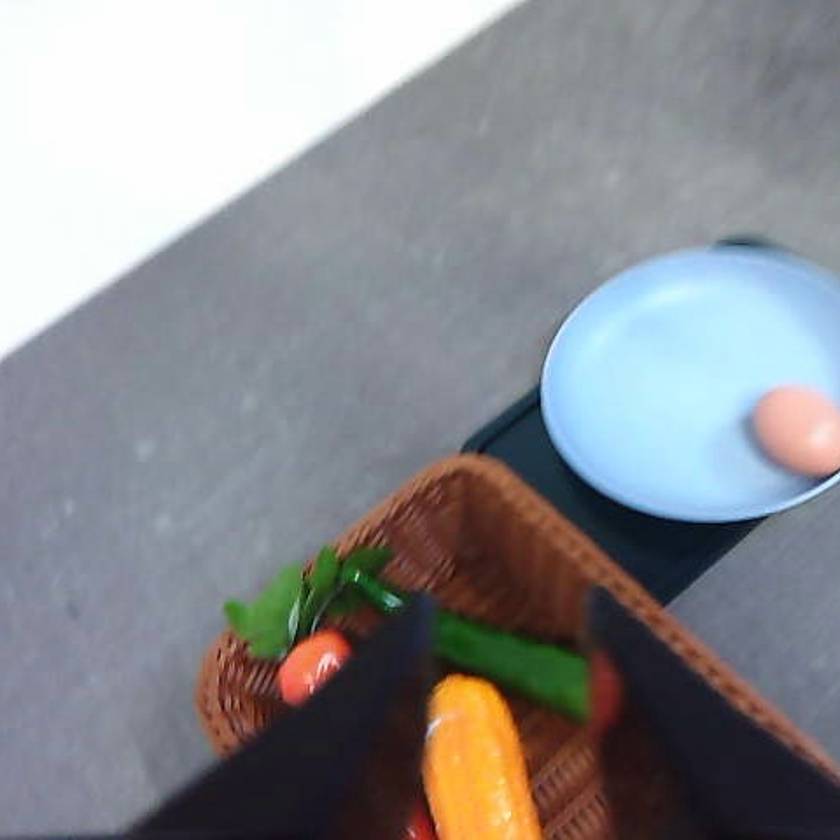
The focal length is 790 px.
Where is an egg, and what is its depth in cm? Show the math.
Location: (802, 429)
Endpoints: (766, 394), (839, 467)
Apparent size = √((839 - 766)² + (467 - 394)²) = 103 px
True size ≈ 6.2 cm
Distance = focal length × true size / apparent size = 790 × 6.2 / 103 = 47.6 cm
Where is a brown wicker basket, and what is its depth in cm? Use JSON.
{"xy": [471, 532], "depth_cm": 46.0}
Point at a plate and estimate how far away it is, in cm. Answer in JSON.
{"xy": [662, 363], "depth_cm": 53.1}
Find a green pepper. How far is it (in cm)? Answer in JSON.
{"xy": [550, 674], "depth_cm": 38.8}
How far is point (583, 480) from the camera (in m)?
0.492
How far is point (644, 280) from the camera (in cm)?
55.8
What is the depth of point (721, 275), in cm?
55.0
